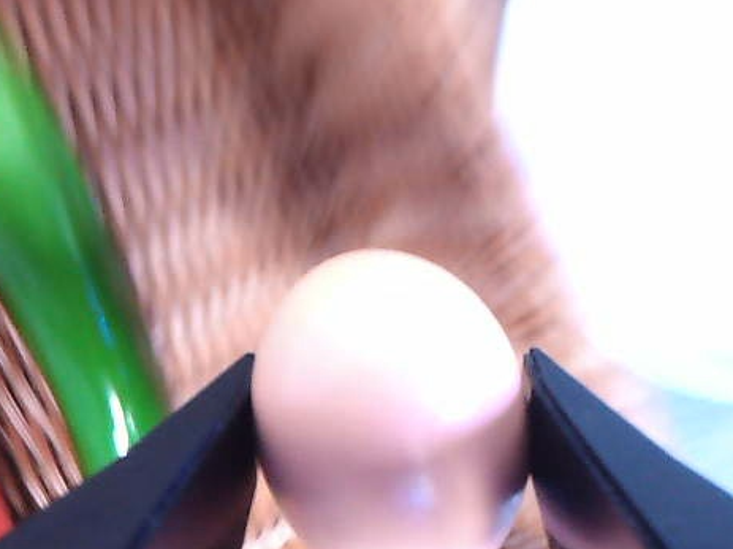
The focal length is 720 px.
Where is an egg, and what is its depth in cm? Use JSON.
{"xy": [388, 394], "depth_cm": 9.2}
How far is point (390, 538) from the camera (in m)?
0.092
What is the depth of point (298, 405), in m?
0.094
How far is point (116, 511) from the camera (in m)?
0.076
